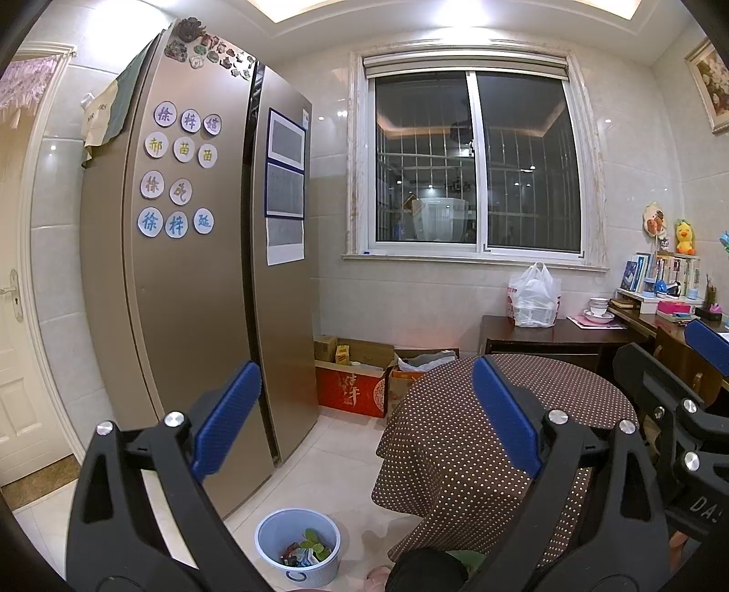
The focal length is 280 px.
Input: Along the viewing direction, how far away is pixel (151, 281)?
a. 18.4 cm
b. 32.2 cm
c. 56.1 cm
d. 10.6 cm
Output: c
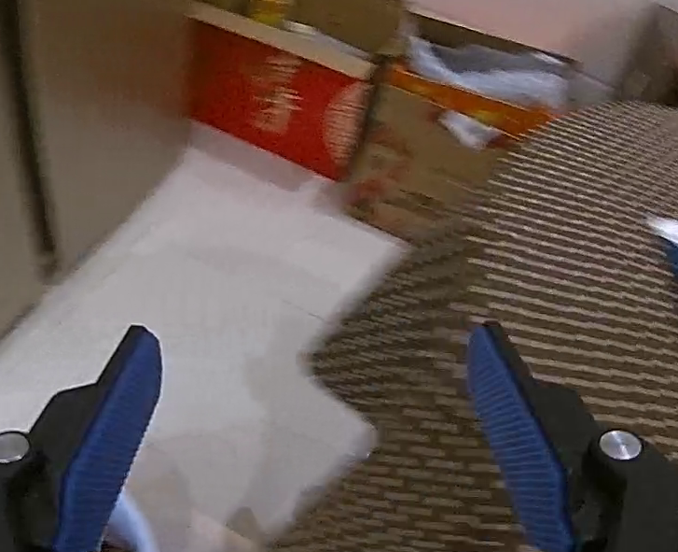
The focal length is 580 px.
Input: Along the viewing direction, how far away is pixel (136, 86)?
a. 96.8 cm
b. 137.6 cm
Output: a
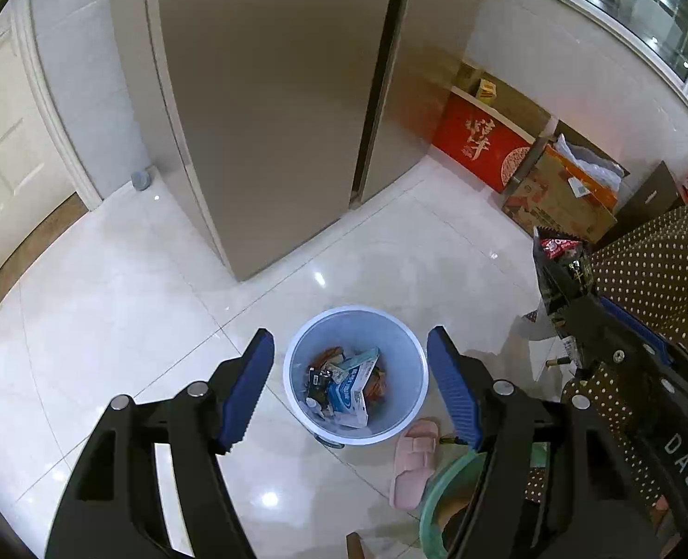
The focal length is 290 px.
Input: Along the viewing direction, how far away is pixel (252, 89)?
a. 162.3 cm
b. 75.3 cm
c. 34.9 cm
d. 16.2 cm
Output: c
